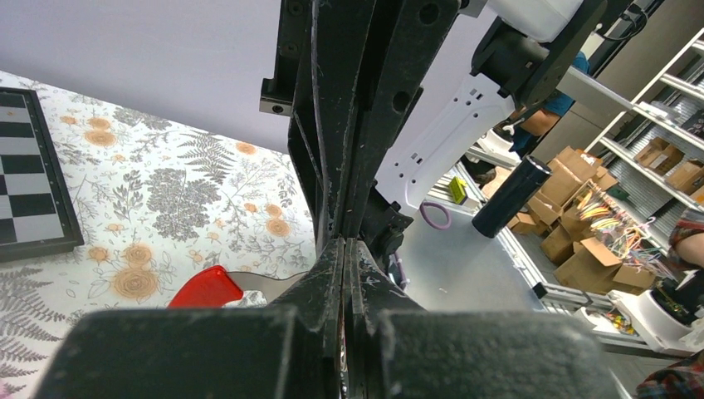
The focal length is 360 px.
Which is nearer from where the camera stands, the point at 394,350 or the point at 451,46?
the point at 394,350

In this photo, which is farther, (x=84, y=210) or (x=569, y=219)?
(x=569, y=219)

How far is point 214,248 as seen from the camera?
48.3cm

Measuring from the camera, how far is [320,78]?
0.433 ft

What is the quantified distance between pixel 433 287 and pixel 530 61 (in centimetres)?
39.0

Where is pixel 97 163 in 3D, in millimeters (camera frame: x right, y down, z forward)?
(-364, -57, 502)

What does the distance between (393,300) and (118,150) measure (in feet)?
1.966

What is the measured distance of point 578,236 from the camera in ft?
9.538

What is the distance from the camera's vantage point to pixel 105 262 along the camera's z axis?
399 millimetres

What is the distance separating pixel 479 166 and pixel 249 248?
129.9 cm

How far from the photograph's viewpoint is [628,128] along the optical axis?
12.117ft

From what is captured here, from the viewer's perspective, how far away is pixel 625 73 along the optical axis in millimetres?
3405

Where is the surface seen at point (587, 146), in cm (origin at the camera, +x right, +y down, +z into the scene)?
(259.8, -62.9, 393.4)

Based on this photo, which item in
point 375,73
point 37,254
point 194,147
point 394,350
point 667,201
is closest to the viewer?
point 394,350

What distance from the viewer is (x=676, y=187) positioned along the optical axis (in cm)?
314.1

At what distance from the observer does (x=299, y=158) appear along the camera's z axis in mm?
190

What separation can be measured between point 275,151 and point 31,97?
1.260 ft

